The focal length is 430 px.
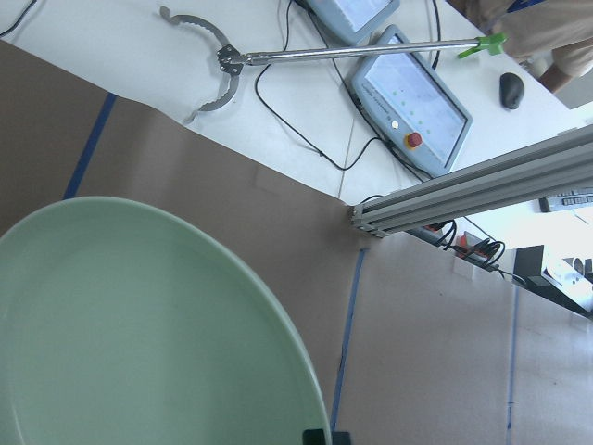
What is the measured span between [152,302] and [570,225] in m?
1.503

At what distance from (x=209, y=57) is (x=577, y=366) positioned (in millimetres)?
1051

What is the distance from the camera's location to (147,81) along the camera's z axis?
645 millimetres

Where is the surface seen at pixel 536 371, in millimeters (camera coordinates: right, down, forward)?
(507, 310, 904)

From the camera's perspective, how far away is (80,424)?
0.208 meters

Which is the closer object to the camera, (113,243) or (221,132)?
(113,243)

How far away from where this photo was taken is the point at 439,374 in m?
0.732

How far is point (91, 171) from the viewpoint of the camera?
476mm

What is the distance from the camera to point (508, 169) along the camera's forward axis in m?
0.440

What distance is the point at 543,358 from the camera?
3.041ft

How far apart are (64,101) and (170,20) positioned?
0.956 feet

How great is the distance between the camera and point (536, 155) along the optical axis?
1.388 ft

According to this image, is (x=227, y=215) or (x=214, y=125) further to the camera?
(x=214, y=125)

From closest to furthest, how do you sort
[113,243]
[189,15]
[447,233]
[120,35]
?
1. [113,243]
2. [120,35]
3. [189,15]
4. [447,233]

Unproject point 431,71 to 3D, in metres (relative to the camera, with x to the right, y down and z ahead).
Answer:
(0.324, -0.366, 1.033)

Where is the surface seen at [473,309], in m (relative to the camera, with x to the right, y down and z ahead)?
(0.336, 0.162, 0.819)

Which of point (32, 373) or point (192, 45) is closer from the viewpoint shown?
point (32, 373)

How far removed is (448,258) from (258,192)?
0.416 meters

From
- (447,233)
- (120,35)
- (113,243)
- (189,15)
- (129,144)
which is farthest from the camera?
(447,233)

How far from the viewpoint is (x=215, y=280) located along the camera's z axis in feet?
0.612

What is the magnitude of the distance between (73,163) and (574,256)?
4.632ft

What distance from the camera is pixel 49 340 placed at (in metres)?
0.208

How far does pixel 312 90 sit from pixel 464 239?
19.04 inches
